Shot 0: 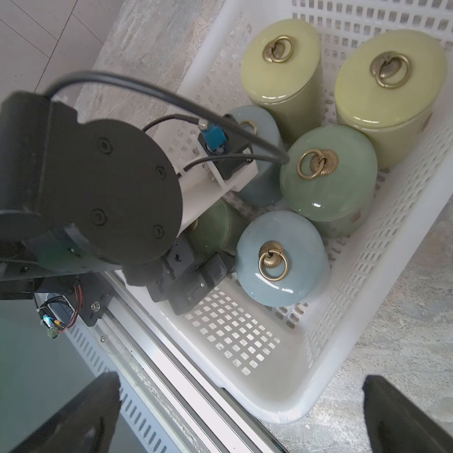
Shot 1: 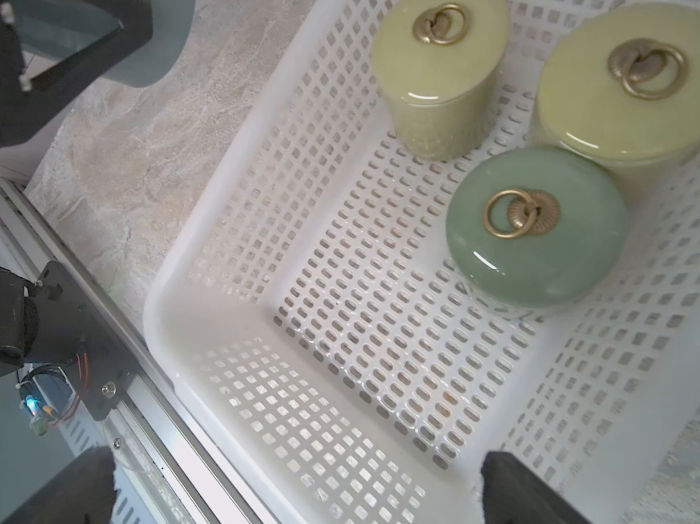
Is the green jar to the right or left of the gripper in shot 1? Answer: right
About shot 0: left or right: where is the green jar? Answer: right
